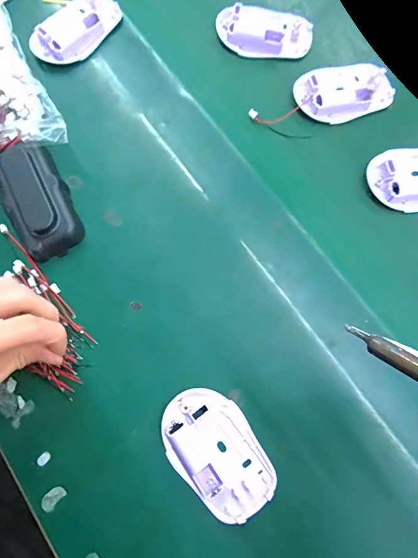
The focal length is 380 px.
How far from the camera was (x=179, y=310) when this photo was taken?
0.318m

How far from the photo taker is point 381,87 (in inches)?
14.18

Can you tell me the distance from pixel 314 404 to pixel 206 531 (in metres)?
0.121

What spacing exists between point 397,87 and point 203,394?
0.344 m

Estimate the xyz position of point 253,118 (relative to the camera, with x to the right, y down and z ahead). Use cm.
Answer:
(4.2, -15.3, 35.9)

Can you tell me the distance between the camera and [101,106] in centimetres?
35.9

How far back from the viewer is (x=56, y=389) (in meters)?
0.302

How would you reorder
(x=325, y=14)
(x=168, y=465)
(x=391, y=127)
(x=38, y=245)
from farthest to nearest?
(x=325, y=14) > (x=391, y=127) > (x=38, y=245) > (x=168, y=465)

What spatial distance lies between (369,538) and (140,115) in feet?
1.299

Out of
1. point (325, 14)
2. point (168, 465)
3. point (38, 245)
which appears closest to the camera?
point (168, 465)

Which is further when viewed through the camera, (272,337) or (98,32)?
(98,32)

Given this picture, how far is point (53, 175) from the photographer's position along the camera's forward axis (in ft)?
1.092

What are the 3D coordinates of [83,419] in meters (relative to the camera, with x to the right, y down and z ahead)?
(-0.099, 0.111, 0.296)

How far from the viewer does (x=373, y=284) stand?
337 millimetres

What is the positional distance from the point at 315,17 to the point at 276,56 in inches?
2.65

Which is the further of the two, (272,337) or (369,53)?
(369,53)

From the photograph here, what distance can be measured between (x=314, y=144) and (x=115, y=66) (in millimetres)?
210

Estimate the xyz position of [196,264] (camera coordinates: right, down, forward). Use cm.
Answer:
(-1.1, -1.2, 32.6)

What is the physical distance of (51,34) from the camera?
36.0 cm

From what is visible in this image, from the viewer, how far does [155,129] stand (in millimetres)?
353

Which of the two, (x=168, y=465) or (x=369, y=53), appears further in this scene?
(x=369, y=53)

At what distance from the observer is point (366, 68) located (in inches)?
14.54

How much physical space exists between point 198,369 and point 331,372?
0.347 ft
